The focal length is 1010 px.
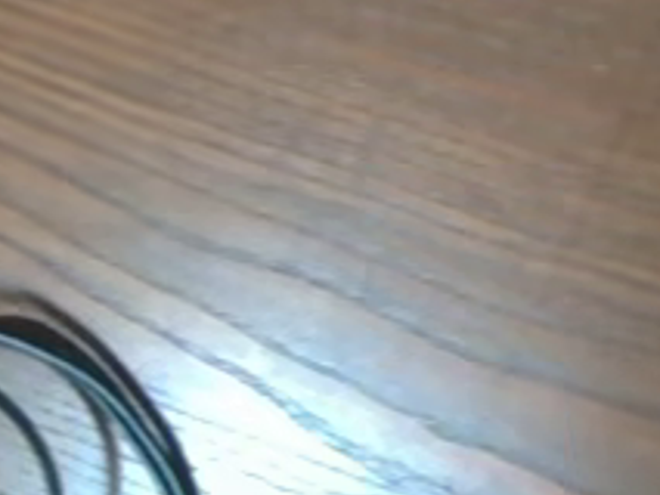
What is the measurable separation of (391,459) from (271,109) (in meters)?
0.116

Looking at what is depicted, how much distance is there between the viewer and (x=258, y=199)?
32.2 centimetres

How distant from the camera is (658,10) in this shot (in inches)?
11.09

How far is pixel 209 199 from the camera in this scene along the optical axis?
32.7 cm

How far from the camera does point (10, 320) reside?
353 mm

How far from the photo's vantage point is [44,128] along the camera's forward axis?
339 millimetres

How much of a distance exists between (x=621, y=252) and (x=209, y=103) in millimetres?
136

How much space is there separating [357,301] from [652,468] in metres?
0.100

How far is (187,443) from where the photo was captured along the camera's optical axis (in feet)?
1.120

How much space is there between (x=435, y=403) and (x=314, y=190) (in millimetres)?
76

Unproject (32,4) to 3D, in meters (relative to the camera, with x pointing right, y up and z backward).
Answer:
(-0.100, 0.082, -0.334)

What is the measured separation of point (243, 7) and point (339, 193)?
0.066 meters

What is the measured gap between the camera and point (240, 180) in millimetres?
323

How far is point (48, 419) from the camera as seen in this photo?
35.4 cm

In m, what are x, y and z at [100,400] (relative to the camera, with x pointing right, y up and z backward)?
(-0.077, -0.050, -0.348)

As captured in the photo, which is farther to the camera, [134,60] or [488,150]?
[134,60]

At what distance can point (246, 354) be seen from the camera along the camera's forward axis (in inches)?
13.04

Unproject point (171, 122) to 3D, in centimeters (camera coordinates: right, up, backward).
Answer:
(-5.1, 4.1, -32.6)

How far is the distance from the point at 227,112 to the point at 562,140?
10.5cm
